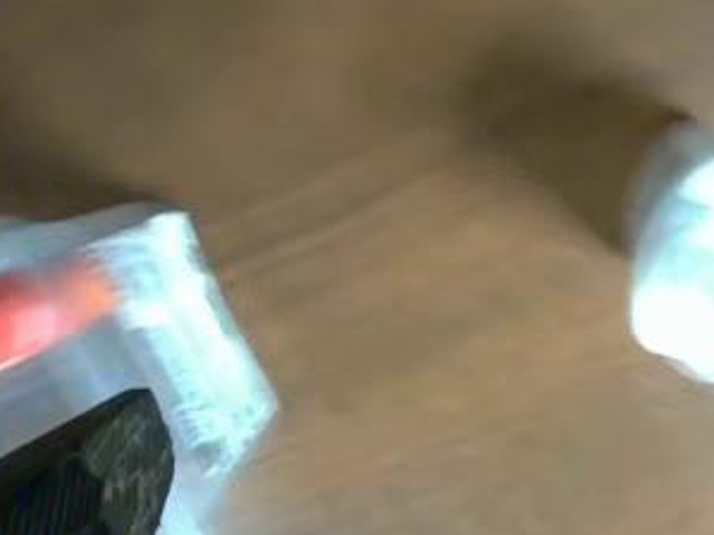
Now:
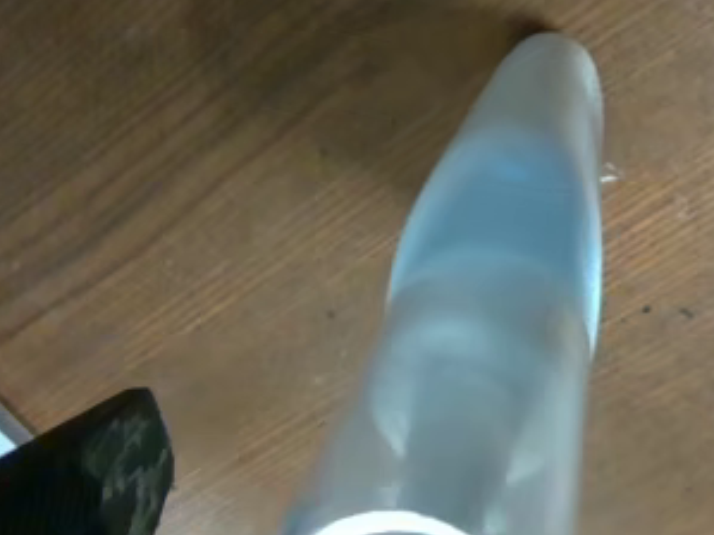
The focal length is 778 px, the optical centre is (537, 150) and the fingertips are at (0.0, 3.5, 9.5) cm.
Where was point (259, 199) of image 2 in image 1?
[470, 203]
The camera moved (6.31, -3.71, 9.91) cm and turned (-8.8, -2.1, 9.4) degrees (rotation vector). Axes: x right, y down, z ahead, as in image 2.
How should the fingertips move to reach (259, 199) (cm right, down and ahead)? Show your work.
Same point in image 1: (470, 203)
Lens distortion: small
With the camera's turn undone = (470, 203) rotated by (8.8, 2.1, -9.4) degrees = (498, 92)
Shift in x = 498 - 259 = 239 px
Pixels from centre = 498 - 537 = -39 px
Depth = (focal length * move right - pixels from centre * move ahead) / shift = (778 * 6.31 - (-39) * 9.91) / 239 = (4909.18 - (-386.49)) / 239 = 5295.67 / 239 = 22.2 cm
Right of the camera = (x - centre x) * depth / focal length = (259 - 537) * 22.2 / 778 = -7.9 cm
Down from the camera = (y - centre y) * depth / focal length = (199 - 150) * 22.2 / 778 = 1.4 cm
From the fingertips = (right, down, depth) - fingertips = (-7.9, 1.4, 22.2) - (0.0, 3.5, 9.5) = (-7.9, -2.1, 12.7) cm
Is that point where the fingertips would close? no
